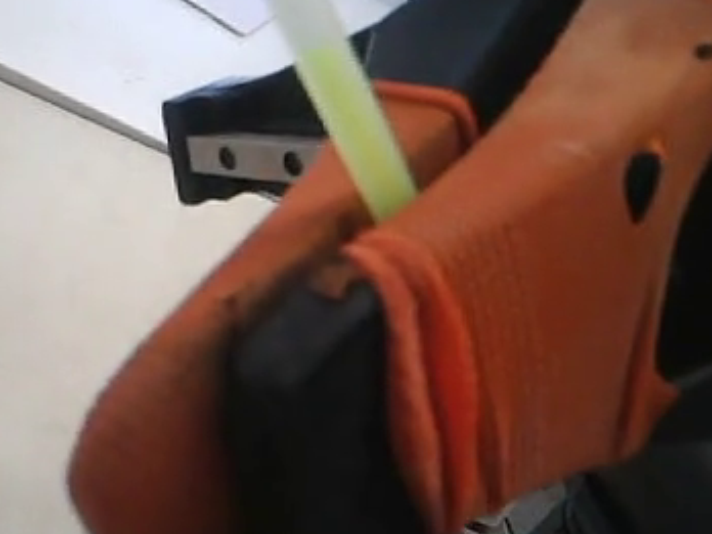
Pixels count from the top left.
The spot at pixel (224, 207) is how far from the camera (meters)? 0.619 m
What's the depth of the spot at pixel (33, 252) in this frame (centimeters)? 49.7 cm
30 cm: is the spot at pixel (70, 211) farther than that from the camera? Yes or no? yes
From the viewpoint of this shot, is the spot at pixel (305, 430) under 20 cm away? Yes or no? yes
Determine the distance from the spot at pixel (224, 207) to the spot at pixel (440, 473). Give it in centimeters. 53.1 cm
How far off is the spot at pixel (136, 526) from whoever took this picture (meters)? 0.086 m
